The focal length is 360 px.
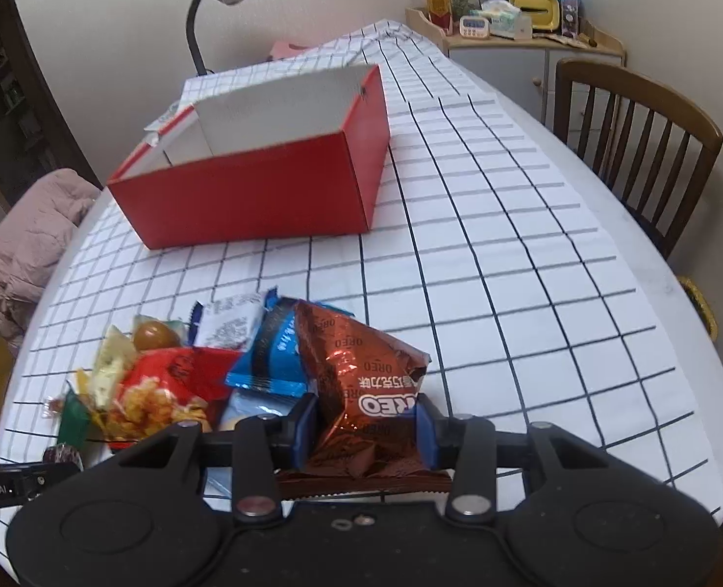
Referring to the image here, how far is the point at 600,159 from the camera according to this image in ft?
2.576

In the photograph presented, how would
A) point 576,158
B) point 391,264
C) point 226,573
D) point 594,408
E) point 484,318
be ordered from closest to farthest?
point 226,573, point 594,408, point 484,318, point 391,264, point 576,158

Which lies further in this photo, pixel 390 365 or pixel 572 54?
pixel 572 54

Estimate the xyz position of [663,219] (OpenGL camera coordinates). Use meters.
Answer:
(0.783, 0.209, -0.694)

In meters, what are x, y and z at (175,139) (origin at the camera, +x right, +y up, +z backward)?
(-0.256, 0.216, -0.426)

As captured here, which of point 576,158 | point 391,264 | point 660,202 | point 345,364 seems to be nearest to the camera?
point 345,364

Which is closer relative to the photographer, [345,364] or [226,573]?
[226,573]

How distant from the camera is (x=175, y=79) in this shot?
96.0 centimetres

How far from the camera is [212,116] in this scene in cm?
46.9

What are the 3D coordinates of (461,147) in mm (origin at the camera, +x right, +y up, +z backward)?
(124, 185, -424)

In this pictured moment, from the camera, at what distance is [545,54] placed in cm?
74.7

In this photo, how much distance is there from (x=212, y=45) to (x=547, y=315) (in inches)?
48.49

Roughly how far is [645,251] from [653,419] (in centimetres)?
17.2

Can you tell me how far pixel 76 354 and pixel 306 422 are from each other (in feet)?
1.208

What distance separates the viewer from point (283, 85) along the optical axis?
1.403ft

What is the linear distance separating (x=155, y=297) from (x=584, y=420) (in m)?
0.402

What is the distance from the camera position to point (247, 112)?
46.2cm

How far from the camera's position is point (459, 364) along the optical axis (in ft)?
0.790

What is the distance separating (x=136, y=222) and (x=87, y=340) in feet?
0.487

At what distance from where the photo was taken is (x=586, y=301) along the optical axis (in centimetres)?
25.1

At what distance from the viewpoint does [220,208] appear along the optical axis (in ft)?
1.099

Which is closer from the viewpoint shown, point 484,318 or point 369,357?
point 369,357

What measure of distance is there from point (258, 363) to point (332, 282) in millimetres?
105
